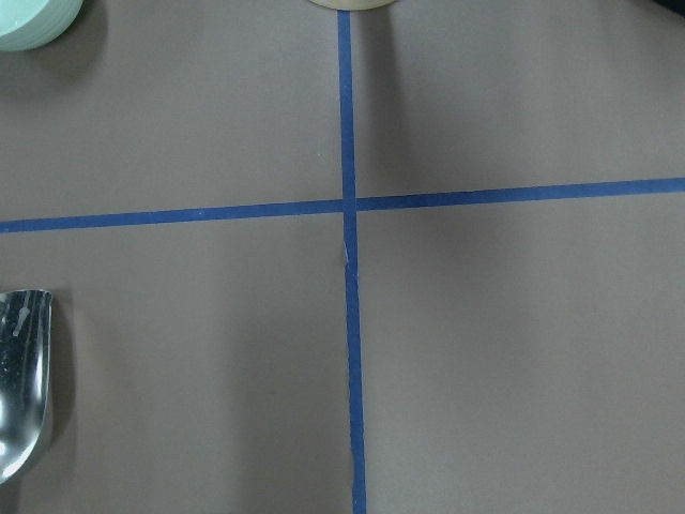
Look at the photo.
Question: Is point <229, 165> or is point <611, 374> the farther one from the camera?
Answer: point <229, 165>

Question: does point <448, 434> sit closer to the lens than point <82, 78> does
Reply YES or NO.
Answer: YES

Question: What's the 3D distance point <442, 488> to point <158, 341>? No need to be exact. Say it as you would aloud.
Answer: twenty-four centimetres

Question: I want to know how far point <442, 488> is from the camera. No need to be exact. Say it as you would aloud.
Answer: thirty-five centimetres

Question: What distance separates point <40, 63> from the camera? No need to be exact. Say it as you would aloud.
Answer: forty-three centimetres

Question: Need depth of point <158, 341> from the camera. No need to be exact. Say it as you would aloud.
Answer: thirty-nine centimetres

